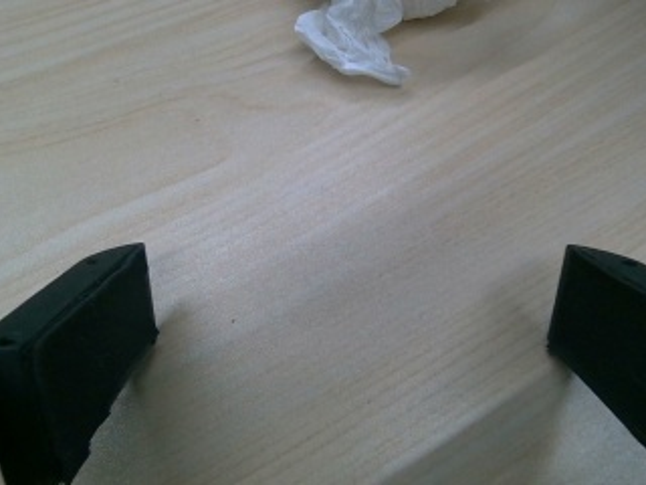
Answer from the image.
[INFO] larger camera distance the spot at pixel (406, 378) or the tissue at (362, 31): the tissue at (362, 31)
[INFO] the spot at pixel (241, 304) observed depth: 3.9 inches
[INFO] excess range of the spot at pixel (338, 37) relative to the spot at pixel (212, 328): 1.2 inches
